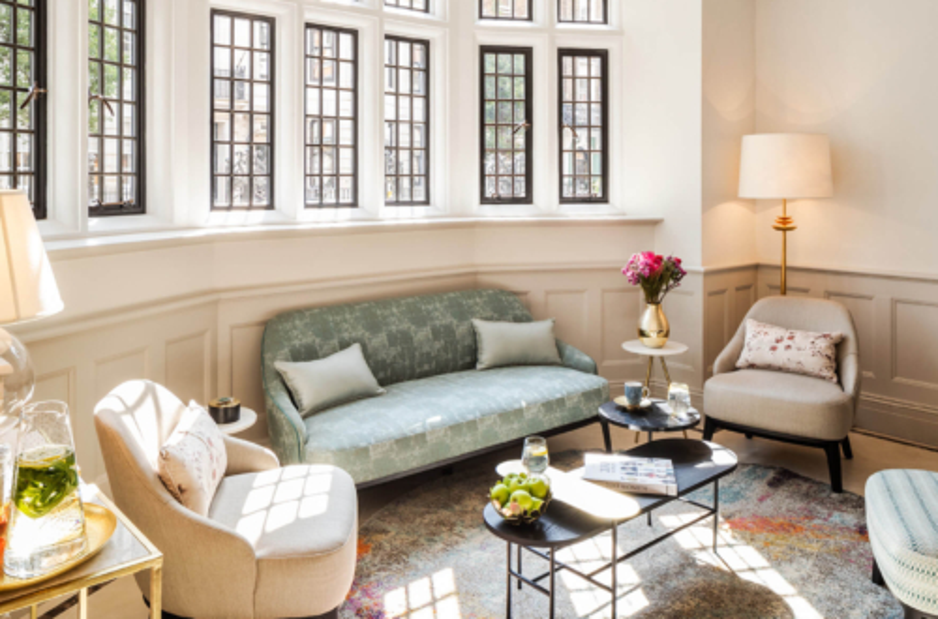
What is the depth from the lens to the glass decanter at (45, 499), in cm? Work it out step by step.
Opposite edges: (62, 401), (42, 575)
Actual size across the line of sight ≈ 38.2 cm
Size in the image = sqrt((62 - 42)^2 + (575 - 401)^2) = 175 px
Focal length ≈ 760 px
Depth = focal length * actual size / size in the image = 760 * 38.2 / 175 = 165.9 cm
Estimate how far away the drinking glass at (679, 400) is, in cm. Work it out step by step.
Opposite edges: (678, 382), (679, 419)
Actual size across the line of sight ≈ 17.6 cm
Size in the image = sqrt((679 - 678)^2 + (419 - 382)^2) = 37 px
Depth = focal length * actual size / size in the image = 760 * 17.6 / 37 = 361.5 cm
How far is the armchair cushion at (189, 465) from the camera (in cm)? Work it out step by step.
Opposite edges: (210, 416), (176, 499)
Actual size across the line of sight ≈ 30.0 cm
Size in the image = sqrt((210 - 176)^2 + (499 - 416)^2) = 90 px
Depth = focal length * actual size / size in the image = 760 * 30.0 / 90 = 253.3 cm
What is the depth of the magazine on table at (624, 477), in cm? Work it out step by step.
Opposite edges: (583, 469), (675, 477)
Actual size across the line of sight ≈ 35.6 cm
Size in the image = sqrt((675 - 583)^2 + (477 - 469)^2) = 92 px
Depth = focal length * actual size / size in the image = 760 * 35.6 / 92 = 294.1 cm
